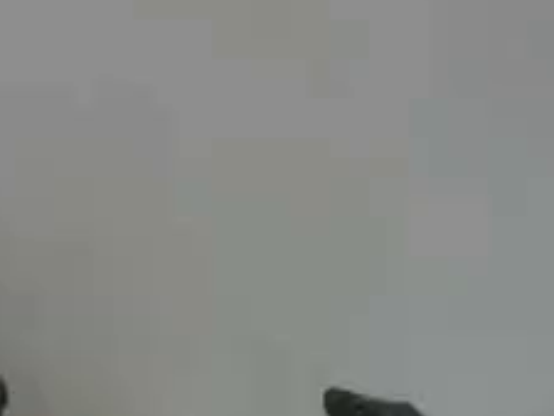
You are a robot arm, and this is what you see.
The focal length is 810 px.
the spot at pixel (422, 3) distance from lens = 28.0 in
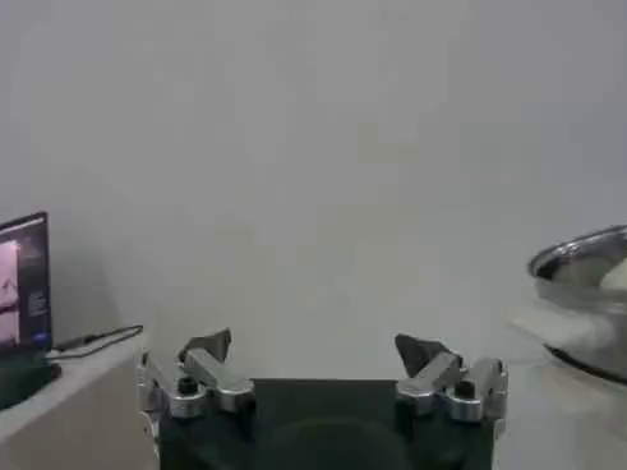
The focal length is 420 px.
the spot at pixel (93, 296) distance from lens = 32.8 in
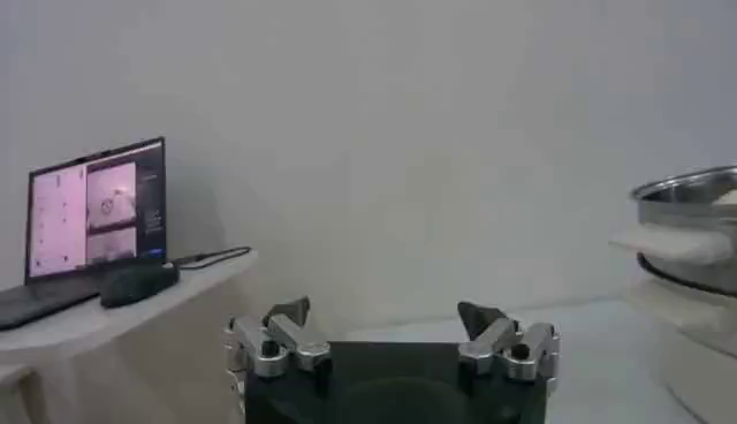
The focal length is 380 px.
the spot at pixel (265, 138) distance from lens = 30.8 in
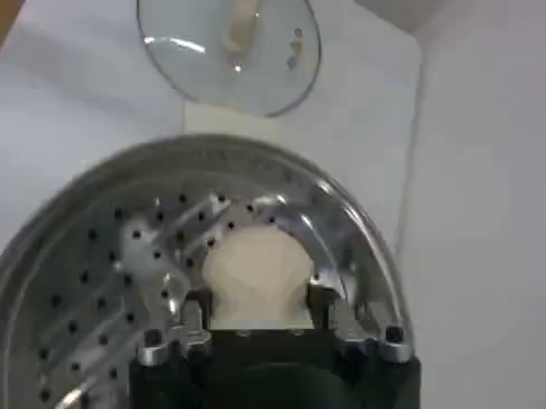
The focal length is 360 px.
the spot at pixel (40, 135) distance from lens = 16.0 in
